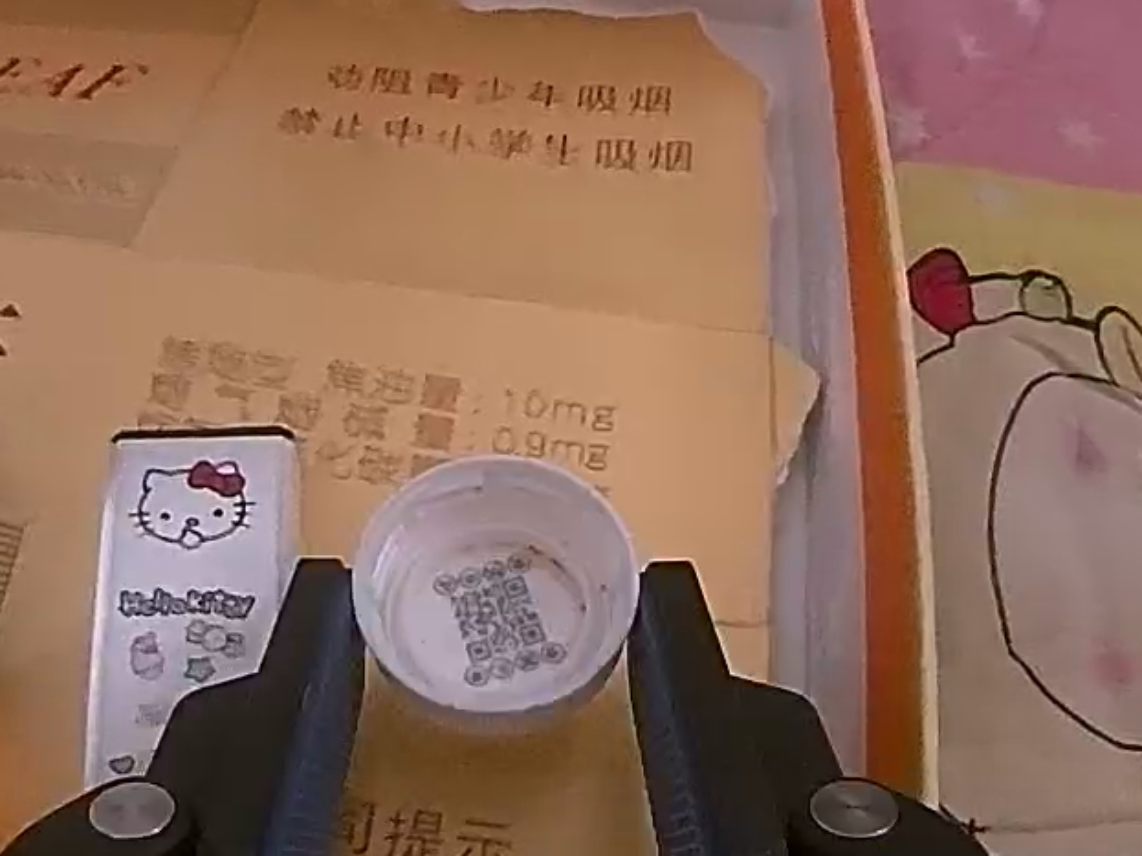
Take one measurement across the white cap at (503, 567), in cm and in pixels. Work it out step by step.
Real span ≈ 3.0 cm
Endpoints: (432, 711), (554, 467)
Span in pixels = √((554 - 432)² + (711 - 467)²) = 273 px
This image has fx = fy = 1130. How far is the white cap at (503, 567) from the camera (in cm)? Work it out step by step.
Depth = focal length · real span / span in pixels = 1130 · 3.0 / 273 = 12.4 cm
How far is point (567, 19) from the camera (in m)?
0.22
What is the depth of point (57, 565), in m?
0.14
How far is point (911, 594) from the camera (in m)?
0.11
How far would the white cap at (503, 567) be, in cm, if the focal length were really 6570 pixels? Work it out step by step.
Depth = focal length · real span / span in pixels = 6570 · 3.0 / 273 = 72.2 cm
